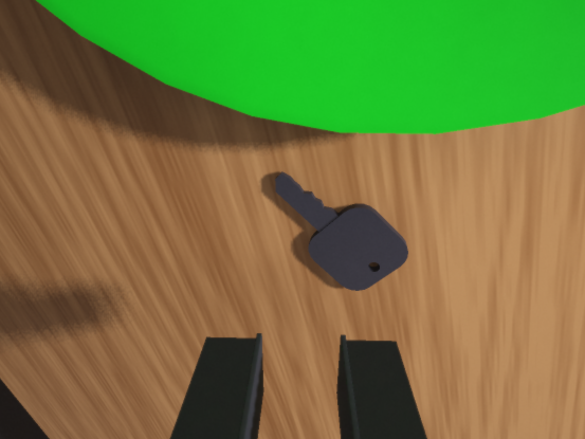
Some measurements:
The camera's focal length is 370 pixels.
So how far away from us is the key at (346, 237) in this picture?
12.1 cm
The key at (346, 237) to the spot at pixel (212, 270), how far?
5.3 cm
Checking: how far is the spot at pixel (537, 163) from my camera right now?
10.3 cm
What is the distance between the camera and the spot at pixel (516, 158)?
10.4 cm
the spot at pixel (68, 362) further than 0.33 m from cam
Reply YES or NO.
NO
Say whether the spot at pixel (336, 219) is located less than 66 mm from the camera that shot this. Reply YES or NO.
NO
